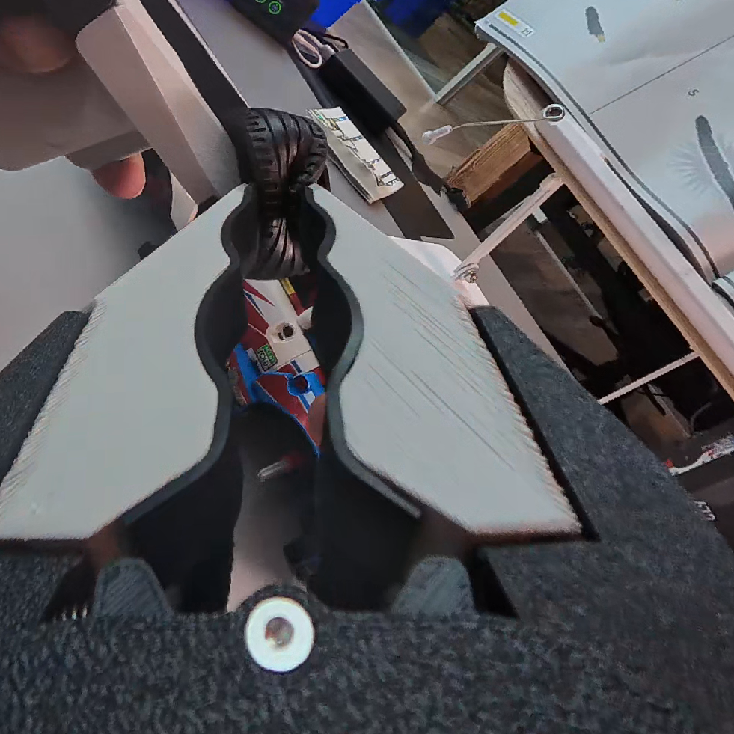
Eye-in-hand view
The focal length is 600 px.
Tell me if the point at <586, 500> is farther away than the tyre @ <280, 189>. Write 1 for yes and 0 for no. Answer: 0
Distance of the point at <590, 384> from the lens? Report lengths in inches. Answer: 101.0
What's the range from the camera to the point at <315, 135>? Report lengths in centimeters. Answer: 14.2
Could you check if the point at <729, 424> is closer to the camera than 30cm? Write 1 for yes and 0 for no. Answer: 0
